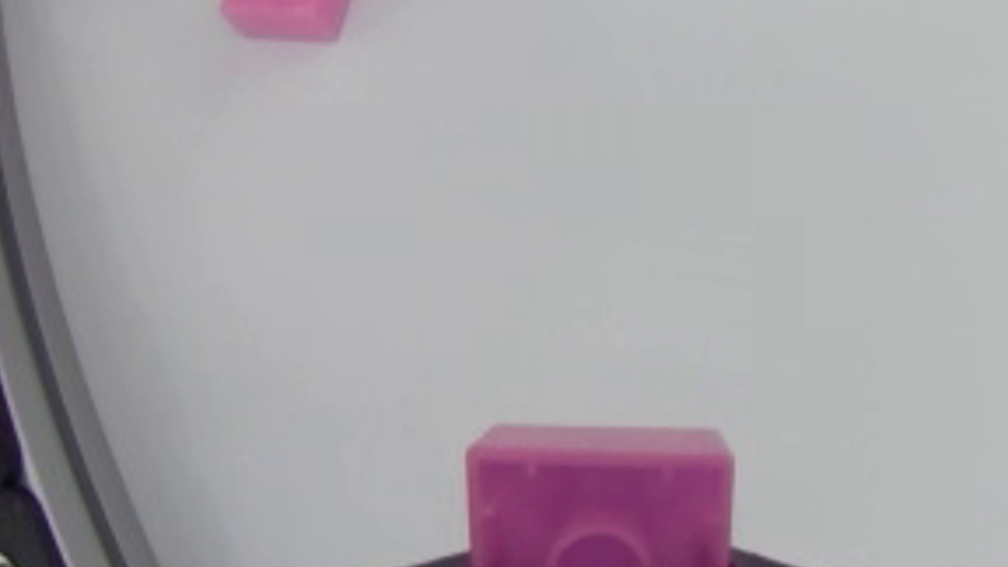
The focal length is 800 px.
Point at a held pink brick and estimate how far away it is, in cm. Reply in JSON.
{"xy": [596, 547], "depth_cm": 9.2}
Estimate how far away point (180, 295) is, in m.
0.202
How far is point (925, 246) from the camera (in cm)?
19.5
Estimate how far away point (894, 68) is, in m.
0.199
